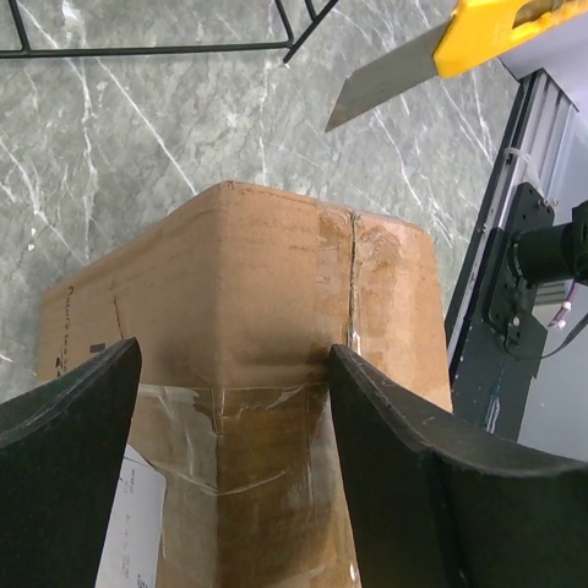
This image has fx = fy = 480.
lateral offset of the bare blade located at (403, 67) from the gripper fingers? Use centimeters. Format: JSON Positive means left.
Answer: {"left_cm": -4.2}
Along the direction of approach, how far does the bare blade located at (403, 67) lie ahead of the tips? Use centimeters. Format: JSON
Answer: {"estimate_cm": 3.5}
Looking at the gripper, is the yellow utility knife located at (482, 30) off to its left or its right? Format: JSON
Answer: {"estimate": "right"}
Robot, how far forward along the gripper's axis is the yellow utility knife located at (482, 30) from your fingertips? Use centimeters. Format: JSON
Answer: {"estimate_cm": 3.4}
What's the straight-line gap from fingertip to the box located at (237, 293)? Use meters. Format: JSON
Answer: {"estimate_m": 0.028}
